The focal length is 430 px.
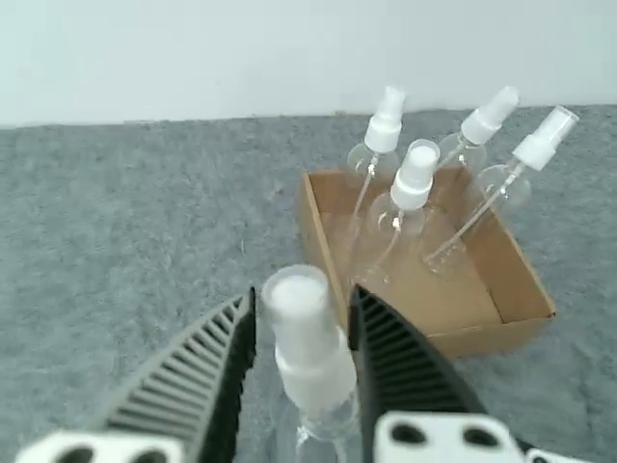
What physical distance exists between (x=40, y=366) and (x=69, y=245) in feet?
0.358

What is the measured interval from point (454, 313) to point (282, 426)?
0.570 feet

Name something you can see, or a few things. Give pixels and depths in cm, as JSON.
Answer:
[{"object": "box", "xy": [483, 339], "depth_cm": 33.0}]

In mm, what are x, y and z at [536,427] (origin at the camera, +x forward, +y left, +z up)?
(320, -168, -141)

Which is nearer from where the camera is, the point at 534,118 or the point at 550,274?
the point at 550,274

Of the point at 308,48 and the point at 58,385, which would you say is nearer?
the point at 58,385

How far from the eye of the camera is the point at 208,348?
0.099 m

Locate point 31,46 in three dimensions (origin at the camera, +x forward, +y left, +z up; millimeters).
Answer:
(423, 269, 183)

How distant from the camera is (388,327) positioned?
0.352 ft

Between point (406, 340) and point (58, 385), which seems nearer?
point (406, 340)

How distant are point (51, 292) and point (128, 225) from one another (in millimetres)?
85

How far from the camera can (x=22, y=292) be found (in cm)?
36.1

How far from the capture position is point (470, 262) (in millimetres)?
411

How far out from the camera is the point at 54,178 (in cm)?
43.2

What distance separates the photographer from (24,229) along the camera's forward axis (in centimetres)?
39.6

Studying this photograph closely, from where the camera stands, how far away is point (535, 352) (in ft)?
1.168

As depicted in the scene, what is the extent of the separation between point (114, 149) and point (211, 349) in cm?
42.1

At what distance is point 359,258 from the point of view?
15.97 inches
